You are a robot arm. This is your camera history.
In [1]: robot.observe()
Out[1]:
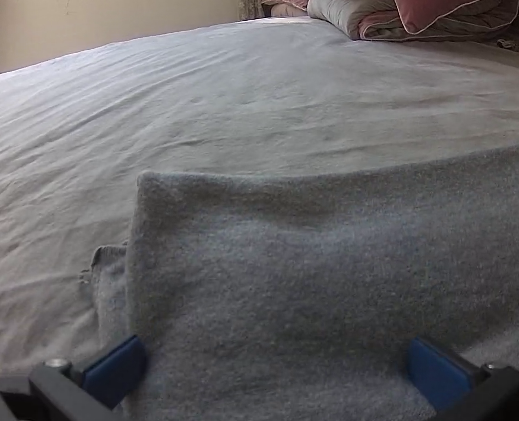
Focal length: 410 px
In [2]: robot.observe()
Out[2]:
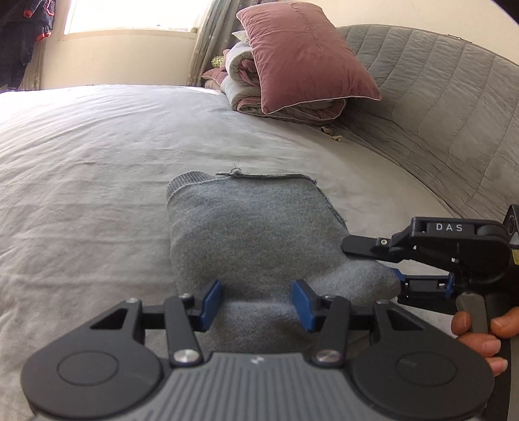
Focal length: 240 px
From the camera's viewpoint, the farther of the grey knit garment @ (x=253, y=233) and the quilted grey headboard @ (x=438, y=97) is the quilted grey headboard.
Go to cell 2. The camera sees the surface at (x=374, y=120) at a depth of 82.6 cm.
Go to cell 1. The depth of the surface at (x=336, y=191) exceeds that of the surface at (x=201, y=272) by 5.7 cm.
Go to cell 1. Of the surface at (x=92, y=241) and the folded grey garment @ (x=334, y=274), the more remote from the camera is the surface at (x=92, y=241).
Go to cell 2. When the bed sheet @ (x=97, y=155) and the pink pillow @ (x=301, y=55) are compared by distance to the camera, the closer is the bed sheet.
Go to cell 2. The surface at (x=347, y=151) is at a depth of 69.0 cm.
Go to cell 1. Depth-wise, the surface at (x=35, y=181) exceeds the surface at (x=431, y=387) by 22.7 cm.
